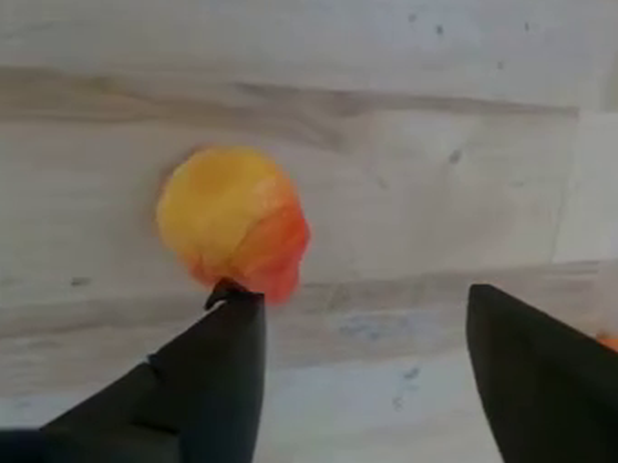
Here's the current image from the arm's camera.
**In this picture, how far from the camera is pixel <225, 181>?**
approximately 4.4 inches

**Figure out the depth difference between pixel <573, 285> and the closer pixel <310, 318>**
approximately 1.4 inches

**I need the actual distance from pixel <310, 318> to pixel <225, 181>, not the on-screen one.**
approximately 2.2 inches

